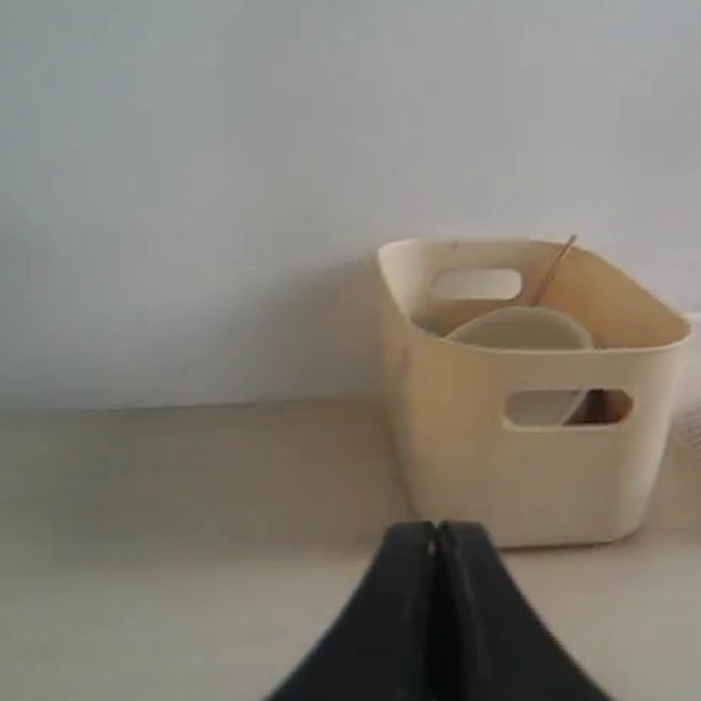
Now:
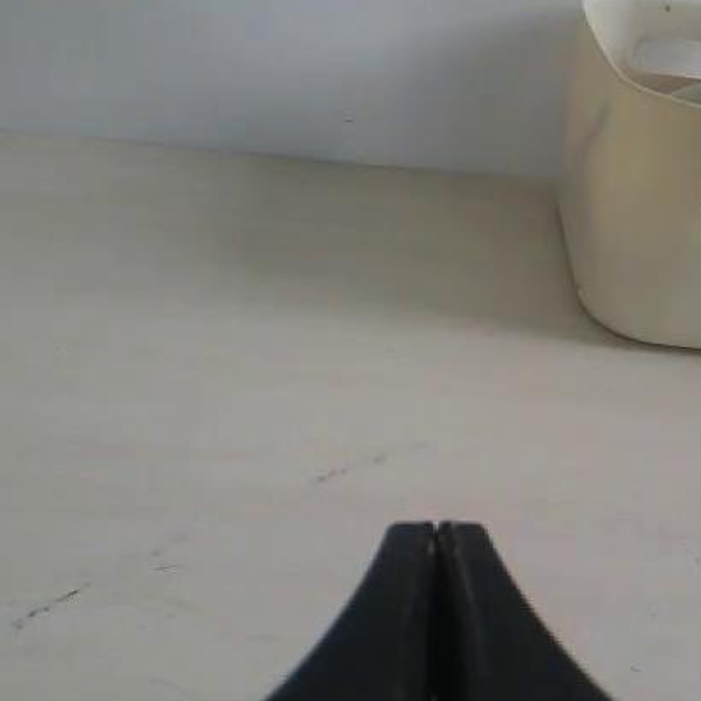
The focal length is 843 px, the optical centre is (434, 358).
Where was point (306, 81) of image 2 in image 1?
[134, 345]
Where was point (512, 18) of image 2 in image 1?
[322, 268]
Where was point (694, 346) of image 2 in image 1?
[525, 548]
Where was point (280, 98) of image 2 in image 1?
[110, 363]
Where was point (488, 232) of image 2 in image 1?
[326, 463]
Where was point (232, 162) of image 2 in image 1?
[66, 429]
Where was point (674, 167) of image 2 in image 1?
[471, 398]
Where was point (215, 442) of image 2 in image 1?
out of view
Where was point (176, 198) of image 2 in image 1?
[6, 478]
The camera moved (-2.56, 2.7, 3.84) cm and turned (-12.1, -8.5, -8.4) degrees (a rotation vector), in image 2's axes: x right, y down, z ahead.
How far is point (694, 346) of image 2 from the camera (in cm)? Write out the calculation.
Same point in image 1: (525, 548)
Lens distortion: small
Corrected for the turn = (525, 548) rotated by (12.1, 8.5, 8.4) degrees = (634, 390)
Parallax in x = 634 - 694 = -60 px
Pixels from centre = 634 - 434 = 200 px
Depth = (focal length * move right - pixels from centre * move ahead) / parallax = (843 * (-2.56) - 200 * 3.84) / (-60) = (-2158.08 - 768) / (-60) = -2926.08 / (-60) = 48.8 cm
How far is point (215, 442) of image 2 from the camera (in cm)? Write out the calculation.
Same point in image 1: out of view, so can't triangulate
Depth by eye ≈ 38.9 cm
